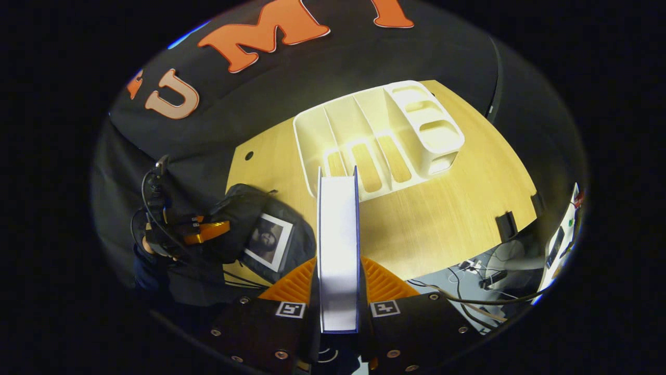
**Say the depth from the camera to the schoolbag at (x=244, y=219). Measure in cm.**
39.8 cm

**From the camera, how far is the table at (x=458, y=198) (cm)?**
33.3 cm

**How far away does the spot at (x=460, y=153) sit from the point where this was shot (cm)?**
36.7 cm

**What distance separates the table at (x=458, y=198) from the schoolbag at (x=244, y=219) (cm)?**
55.5 cm

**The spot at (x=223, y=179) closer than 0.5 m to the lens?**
no

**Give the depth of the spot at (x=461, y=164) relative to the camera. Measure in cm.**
35.6 cm

